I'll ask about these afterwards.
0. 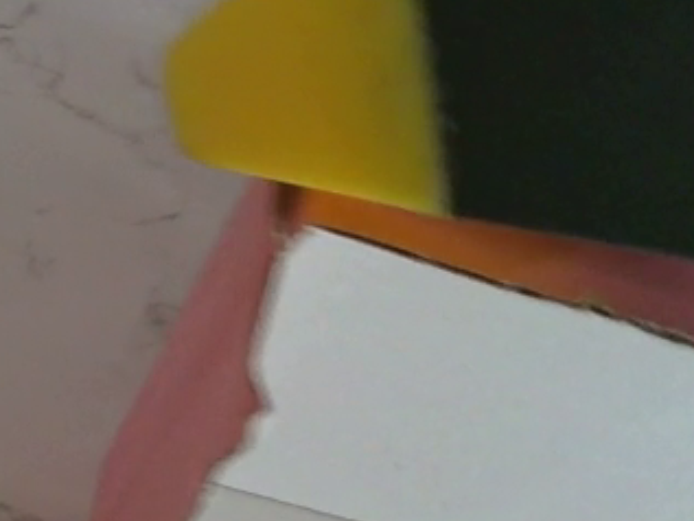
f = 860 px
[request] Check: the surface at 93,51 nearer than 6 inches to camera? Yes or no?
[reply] no
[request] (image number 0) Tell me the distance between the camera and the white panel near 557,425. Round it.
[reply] 7 inches
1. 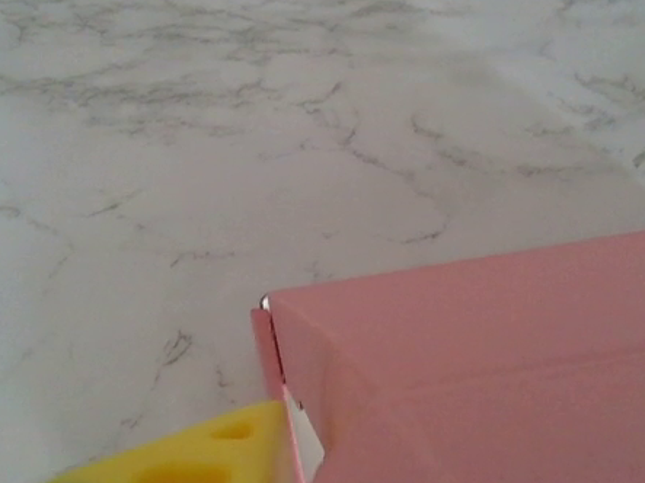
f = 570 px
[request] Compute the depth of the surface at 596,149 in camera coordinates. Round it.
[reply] 11 inches
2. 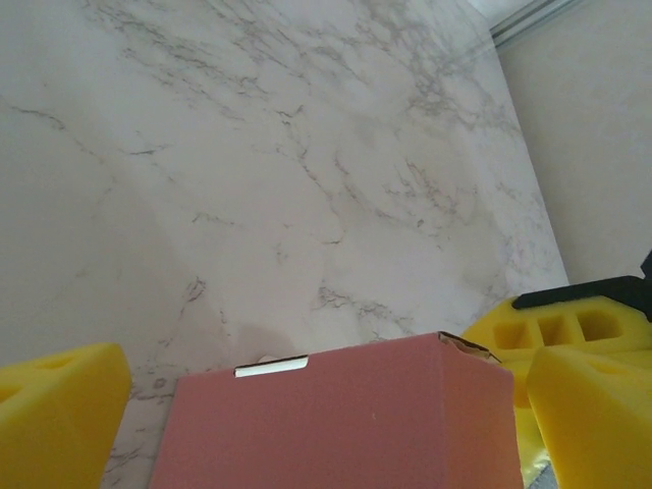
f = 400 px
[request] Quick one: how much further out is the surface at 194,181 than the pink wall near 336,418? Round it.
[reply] 4 inches
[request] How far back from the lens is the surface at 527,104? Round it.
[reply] 29 inches
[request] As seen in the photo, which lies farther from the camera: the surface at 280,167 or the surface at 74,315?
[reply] the surface at 280,167
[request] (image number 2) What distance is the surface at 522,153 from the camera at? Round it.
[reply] 26 inches
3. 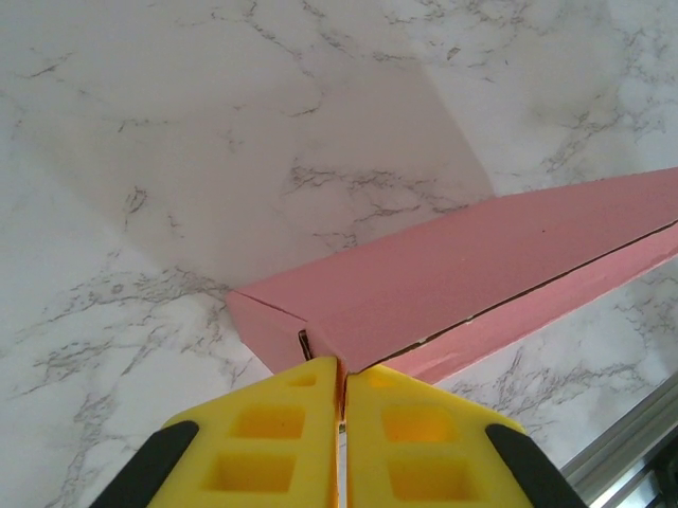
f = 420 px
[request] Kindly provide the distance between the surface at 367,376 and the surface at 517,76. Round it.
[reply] 12 inches
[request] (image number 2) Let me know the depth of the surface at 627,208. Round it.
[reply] 25 inches
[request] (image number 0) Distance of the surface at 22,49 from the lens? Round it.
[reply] 11 inches
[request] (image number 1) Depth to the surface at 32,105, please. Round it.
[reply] 10 inches
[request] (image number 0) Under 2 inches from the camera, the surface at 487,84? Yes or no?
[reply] no
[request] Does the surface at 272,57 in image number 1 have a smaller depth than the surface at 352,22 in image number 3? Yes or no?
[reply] no
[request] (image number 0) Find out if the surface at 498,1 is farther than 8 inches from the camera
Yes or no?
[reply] no
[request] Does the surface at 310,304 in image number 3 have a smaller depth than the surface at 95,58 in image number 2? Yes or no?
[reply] yes
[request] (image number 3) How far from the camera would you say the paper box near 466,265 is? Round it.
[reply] 5 inches
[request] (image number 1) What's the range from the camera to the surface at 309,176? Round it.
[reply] 10 inches
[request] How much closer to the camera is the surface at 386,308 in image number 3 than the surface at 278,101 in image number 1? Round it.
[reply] 7 inches
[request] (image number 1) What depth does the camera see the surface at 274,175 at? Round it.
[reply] 10 inches
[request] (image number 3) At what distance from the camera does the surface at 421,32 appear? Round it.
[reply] 11 inches
